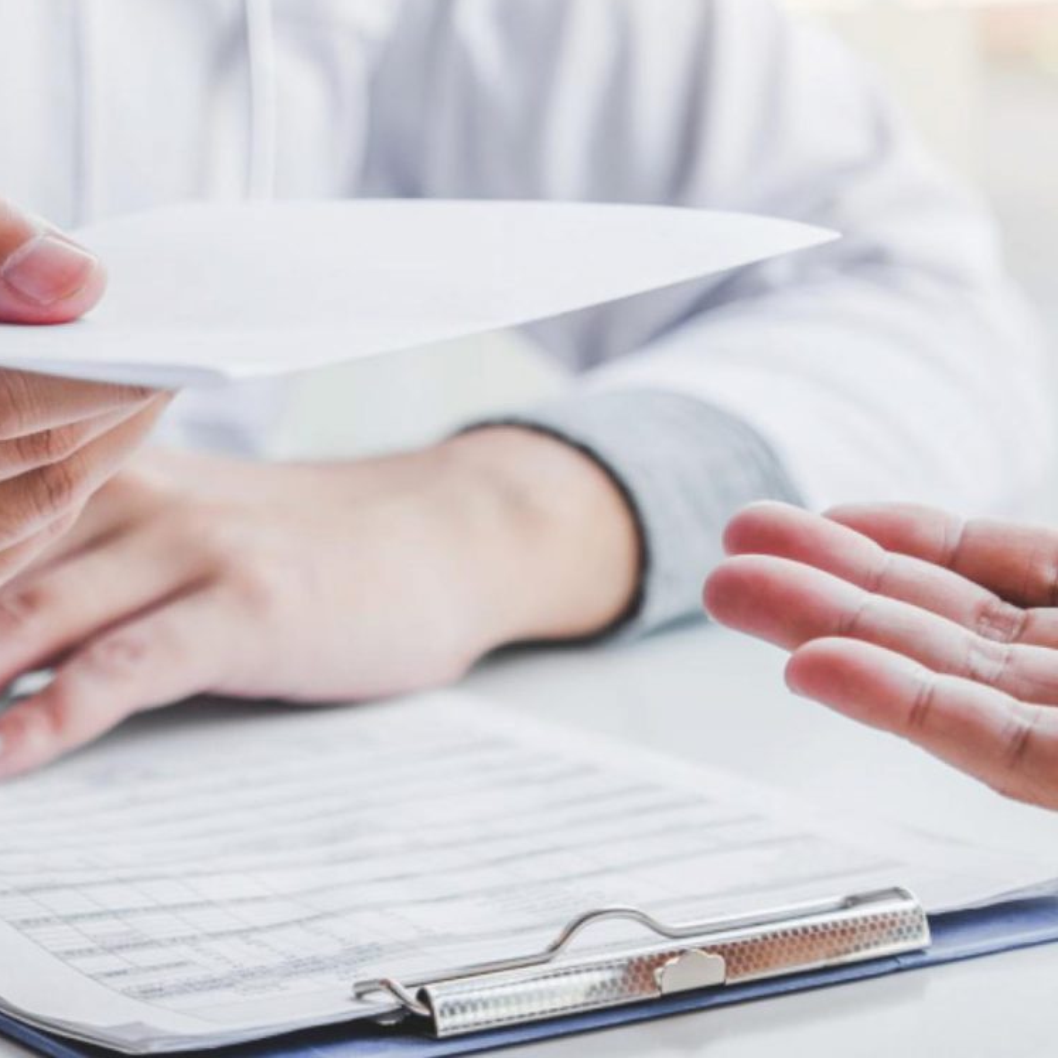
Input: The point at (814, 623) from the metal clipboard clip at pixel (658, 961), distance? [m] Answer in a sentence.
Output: The direct distance between the point at (814, 623) and the metal clipboard clip at pixel (658, 961) works out to 0.099 m.
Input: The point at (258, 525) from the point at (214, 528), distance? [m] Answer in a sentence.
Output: The direct distance between the point at (258, 525) and the point at (214, 528) works out to 0.014 m.
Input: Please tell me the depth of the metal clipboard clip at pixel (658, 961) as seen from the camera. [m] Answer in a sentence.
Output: The z-distance from the camera to the metal clipboard clip at pixel (658, 961) is 0.542 m.
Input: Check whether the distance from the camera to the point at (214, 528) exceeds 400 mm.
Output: yes
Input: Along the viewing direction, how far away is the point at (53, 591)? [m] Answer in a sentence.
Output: The distance from the camera to the point at (53, 591) is 0.747 m.
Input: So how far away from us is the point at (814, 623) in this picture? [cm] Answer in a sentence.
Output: The camera sees the point at (814, 623) at a depth of 60.8 cm.
